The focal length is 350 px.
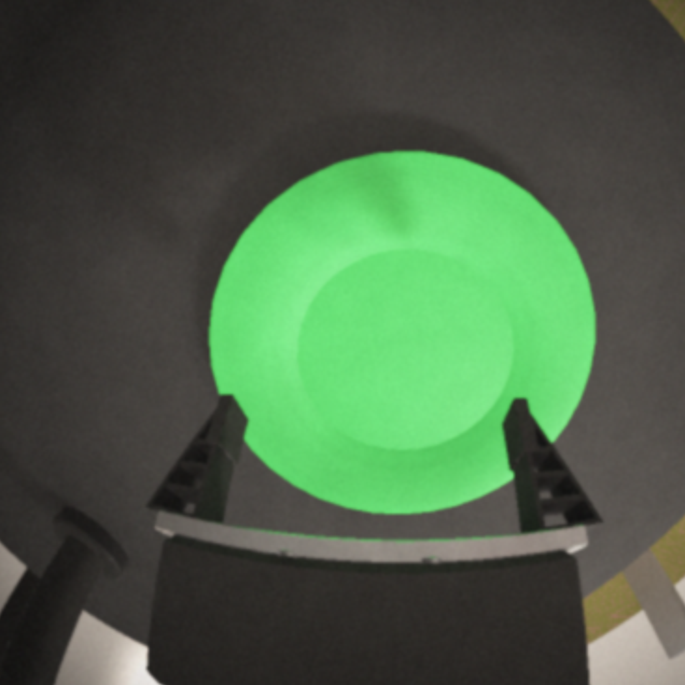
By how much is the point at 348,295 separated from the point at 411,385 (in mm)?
51

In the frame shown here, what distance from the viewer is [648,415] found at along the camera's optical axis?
0.510 feet

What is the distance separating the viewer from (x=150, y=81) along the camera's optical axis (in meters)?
0.121

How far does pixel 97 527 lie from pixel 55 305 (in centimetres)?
21.0

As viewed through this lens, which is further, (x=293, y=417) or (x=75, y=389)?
(x=75, y=389)

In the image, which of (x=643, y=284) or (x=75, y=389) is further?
(x=75, y=389)

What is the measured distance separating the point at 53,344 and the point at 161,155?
0.468 ft

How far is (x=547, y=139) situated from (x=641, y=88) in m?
0.071

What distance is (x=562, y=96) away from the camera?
0.346ft

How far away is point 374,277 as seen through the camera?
0.142 m

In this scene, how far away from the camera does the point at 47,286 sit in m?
0.165

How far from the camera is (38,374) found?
19.0 cm

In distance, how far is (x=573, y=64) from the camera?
98mm

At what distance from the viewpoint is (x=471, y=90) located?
112 millimetres

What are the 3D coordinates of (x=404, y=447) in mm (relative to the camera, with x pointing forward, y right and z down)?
(171, 30, 53)

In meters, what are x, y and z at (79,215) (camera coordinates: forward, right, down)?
(0.148, -0.149, -0.068)
